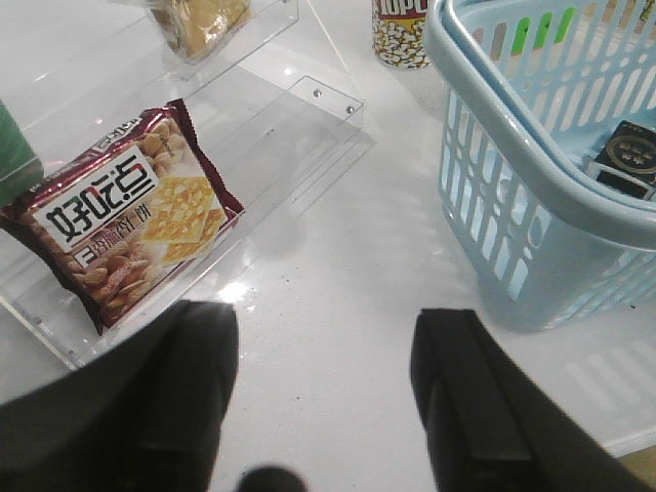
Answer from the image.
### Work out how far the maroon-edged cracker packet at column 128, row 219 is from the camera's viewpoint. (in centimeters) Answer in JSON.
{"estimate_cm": 35.8}

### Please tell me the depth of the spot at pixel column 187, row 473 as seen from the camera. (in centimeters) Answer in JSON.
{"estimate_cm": 7.5}

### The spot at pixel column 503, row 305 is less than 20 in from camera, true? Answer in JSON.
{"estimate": true}

